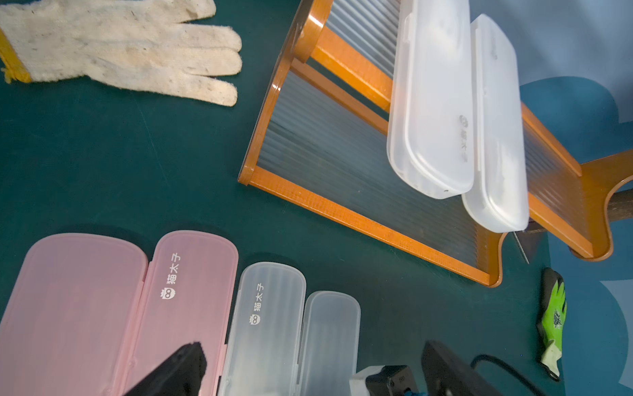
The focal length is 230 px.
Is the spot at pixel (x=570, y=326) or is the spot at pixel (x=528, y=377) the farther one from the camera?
The spot at pixel (x=570, y=326).
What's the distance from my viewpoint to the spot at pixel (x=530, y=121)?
About 304 millimetres.
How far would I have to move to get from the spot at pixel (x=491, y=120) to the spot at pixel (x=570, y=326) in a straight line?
About 698 millimetres.
